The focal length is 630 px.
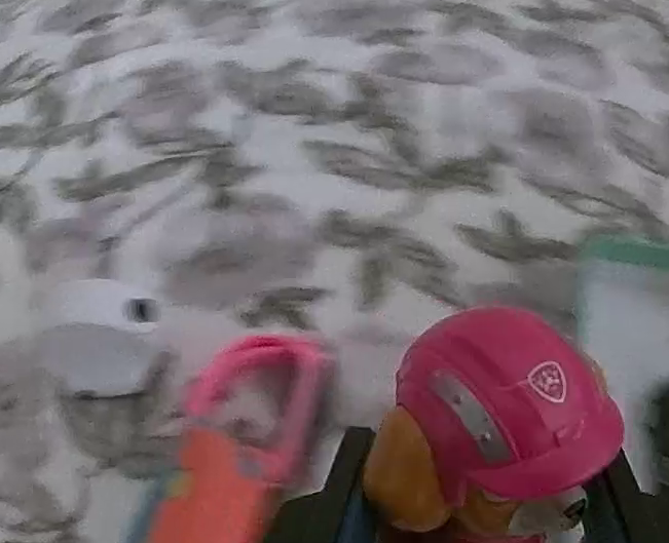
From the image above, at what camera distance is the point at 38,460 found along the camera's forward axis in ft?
0.782

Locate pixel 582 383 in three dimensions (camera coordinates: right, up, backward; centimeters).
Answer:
(3.7, -1.7, -8.9)

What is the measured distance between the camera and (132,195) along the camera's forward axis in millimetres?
310

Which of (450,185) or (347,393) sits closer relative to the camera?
(347,393)

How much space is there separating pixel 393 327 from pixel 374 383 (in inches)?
1.01

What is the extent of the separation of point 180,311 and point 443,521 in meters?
0.198

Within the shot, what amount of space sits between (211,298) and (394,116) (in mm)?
134

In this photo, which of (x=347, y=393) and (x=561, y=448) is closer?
(x=561, y=448)

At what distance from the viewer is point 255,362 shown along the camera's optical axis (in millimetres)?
250

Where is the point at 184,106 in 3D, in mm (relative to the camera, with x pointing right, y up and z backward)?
(-87, 92, -343)

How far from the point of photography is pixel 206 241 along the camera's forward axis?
29.0 centimetres

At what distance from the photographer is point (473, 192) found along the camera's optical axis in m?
0.293

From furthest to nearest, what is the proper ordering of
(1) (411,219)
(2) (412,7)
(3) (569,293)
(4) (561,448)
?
(2) (412,7) > (1) (411,219) > (3) (569,293) > (4) (561,448)

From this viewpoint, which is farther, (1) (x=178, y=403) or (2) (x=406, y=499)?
(1) (x=178, y=403)

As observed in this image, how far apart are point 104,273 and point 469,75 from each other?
0.726 ft

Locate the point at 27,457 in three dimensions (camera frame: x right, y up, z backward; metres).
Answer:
(-0.135, -0.076, -0.239)

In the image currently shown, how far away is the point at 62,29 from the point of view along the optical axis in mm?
409

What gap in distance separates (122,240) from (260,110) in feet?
0.337

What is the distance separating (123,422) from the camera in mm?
245

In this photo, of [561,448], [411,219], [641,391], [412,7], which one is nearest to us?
[561,448]

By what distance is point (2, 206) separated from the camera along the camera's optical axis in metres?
0.318

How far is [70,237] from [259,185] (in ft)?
0.332

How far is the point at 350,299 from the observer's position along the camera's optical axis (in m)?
0.267
